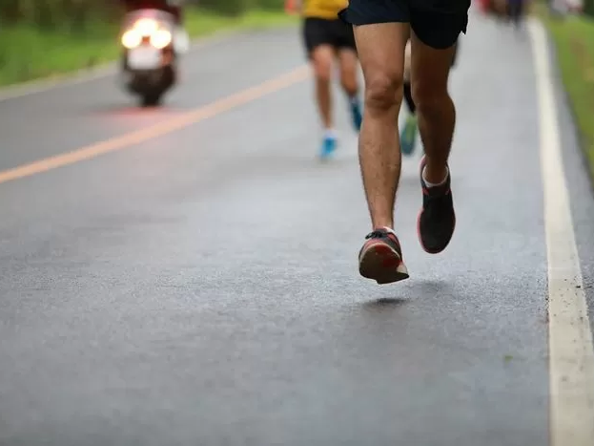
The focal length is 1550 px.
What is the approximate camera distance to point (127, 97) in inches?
743

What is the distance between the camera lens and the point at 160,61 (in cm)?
1691

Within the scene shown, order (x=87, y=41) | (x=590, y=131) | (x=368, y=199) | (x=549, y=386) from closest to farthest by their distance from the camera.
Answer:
(x=549, y=386), (x=368, y=199), (x=590, y=131), (x=87, y=41)

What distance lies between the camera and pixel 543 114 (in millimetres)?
16390

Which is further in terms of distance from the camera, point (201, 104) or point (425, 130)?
point (201, 104)

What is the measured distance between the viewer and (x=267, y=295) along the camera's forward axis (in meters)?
5.96

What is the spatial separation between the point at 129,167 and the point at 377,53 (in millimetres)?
5535

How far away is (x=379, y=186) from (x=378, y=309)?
571 millimetres

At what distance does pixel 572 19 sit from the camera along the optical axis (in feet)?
156

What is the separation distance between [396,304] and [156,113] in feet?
36.2

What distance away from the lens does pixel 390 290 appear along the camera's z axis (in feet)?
20.0

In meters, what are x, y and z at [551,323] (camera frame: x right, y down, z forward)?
(0.89, 0.35, 5.43)

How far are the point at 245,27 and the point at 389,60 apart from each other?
32.7m

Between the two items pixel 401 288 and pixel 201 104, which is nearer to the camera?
pixel 401 288

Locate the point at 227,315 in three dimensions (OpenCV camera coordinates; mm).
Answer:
(-248, 329, 5516)

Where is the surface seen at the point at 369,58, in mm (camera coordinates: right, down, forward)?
(280, -635, 5996)

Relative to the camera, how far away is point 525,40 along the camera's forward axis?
109 feet

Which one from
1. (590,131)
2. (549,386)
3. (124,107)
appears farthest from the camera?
(124,107)

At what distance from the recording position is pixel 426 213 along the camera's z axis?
672 centimetres

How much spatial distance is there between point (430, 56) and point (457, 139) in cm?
759

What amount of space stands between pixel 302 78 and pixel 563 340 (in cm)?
1753

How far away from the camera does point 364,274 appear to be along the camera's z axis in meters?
5.74

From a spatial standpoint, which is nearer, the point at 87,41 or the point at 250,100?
the point at 250,100
